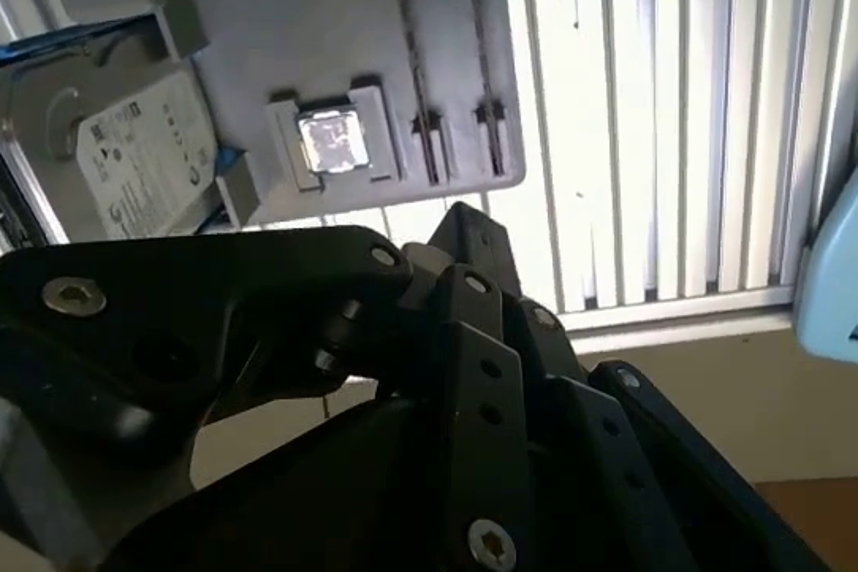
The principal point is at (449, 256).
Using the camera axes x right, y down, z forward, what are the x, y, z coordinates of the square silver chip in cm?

-6.5, -6.5, 34.6

